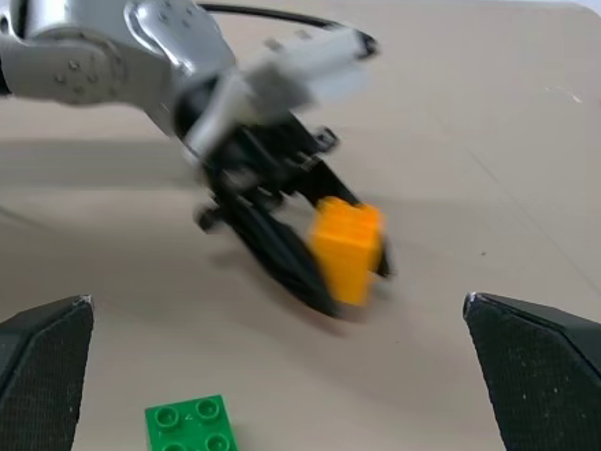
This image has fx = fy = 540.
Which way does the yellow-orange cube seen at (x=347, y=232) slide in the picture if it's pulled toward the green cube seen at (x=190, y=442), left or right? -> Left
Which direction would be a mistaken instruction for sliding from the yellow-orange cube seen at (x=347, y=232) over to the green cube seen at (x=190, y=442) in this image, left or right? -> Right
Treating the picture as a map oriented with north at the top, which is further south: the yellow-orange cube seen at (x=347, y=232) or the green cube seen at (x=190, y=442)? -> The green cube
